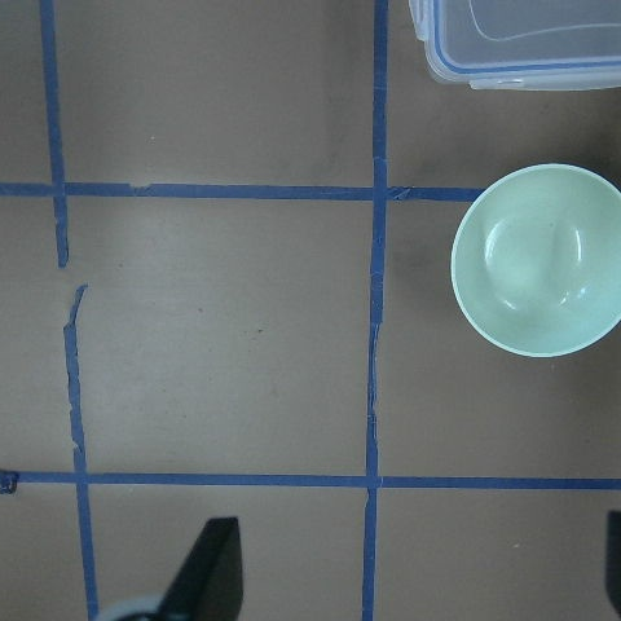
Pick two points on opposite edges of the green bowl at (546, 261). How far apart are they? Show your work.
True span: about 13.4 cm
Edge pixels: (547, 164), (547, 356)
Span in pixels = 356 - 164 = 192 px
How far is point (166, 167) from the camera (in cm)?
45.6
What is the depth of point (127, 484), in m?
0.508
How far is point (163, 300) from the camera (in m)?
0.477
